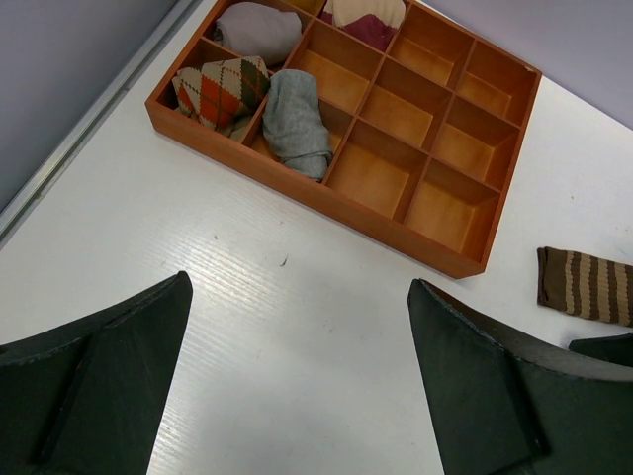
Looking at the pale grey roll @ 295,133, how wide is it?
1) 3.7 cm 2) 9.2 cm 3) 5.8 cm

3) 5.8 cm

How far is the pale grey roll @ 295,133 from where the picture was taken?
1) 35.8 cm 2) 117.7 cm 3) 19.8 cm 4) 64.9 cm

1) 35.8 cm

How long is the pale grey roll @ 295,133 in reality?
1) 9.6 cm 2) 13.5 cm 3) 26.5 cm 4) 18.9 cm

1) 9.6 cm

